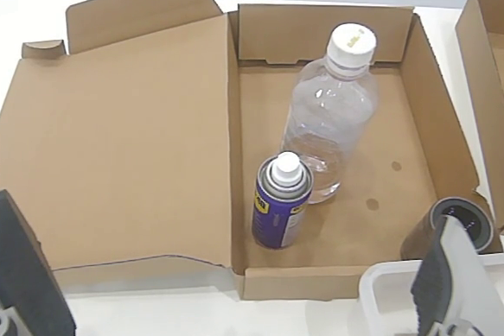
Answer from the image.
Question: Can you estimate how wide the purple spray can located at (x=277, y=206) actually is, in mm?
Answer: 42 millimetres

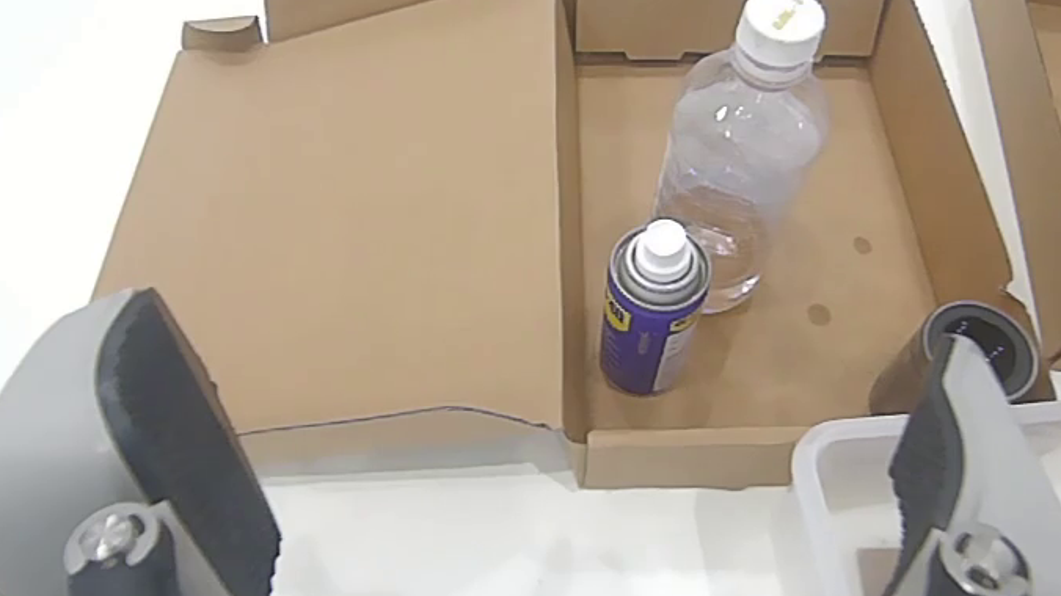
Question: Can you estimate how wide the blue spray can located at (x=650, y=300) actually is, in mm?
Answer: 41 millimetres

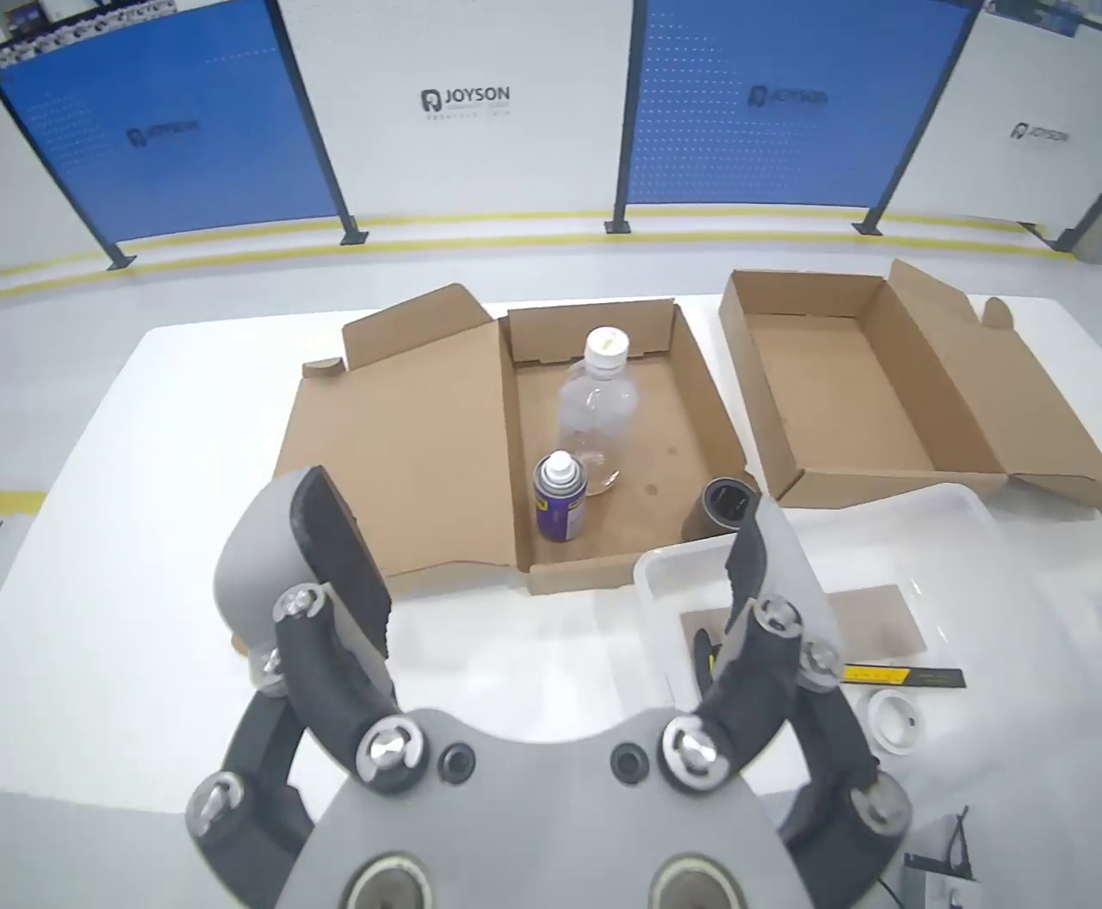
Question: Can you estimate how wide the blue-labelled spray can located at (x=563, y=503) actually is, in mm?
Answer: 41 millimetres

